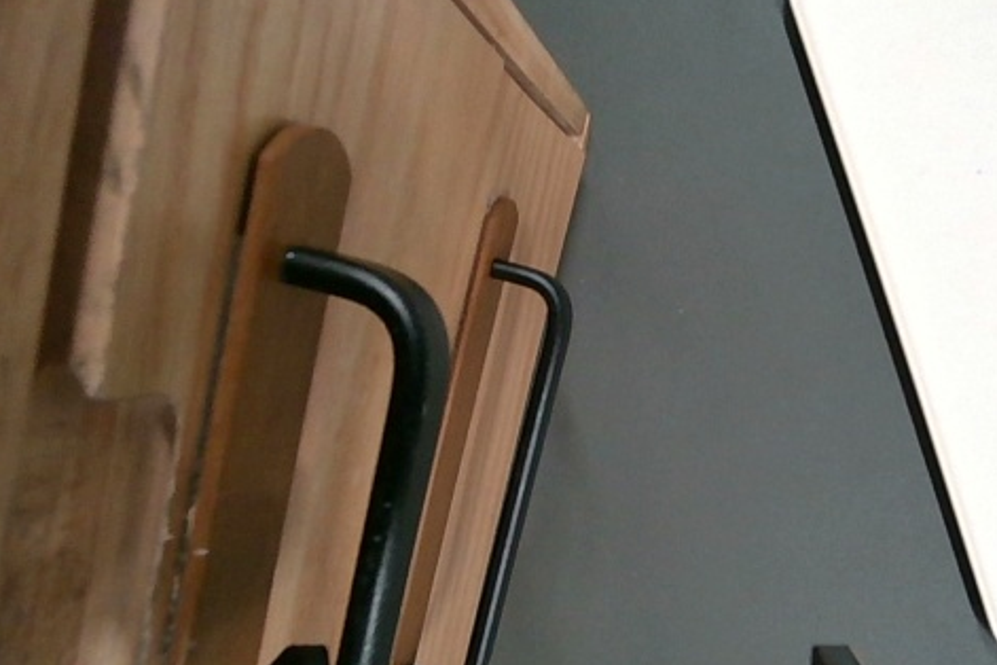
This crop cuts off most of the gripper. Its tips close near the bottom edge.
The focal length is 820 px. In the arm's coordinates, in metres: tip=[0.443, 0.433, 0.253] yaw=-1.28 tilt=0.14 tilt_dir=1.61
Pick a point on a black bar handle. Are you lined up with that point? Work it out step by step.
Black bar handle: pixel (413, 318)
Spot straight below the gripper: (667, 433)
Error right in the image ≈ -0.022 m
Error up in the image ≈ 0.066 m
Image right, in the arm's axes = (cos(yaw), sin(yaw)) = (cos(-1.28), sin(-1.28)) = (0.287, -0.958)
Image up, in the arm's axes = (-sin(yaw), cos(yaw)) = (0.958, 0.287)
Move = error right * image right + error up * image up = -0.022 * (0.287, -0.958) + 0.066 * (0.958, 0.287) = (0.057, 0.040) m
Goal = tip + move = (0.443, 0.433) + (0.057, 0.040) = (0.500, 0.473) m
Distance to move = sqrt(0.057^2 + 0.040^2) = 0.070 m
Lined up (within 0.02 m)? 0.070 >= 0.02, so no
